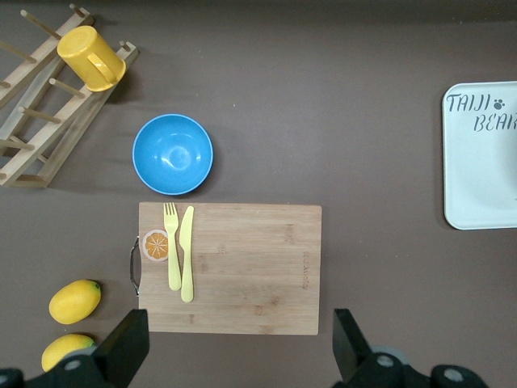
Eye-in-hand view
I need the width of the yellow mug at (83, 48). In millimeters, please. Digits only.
65
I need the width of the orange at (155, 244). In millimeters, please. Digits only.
46
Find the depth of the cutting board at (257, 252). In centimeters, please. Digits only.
56.4
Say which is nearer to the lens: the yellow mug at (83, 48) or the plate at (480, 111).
yellow mug
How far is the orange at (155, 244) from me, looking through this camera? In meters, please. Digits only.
0.561
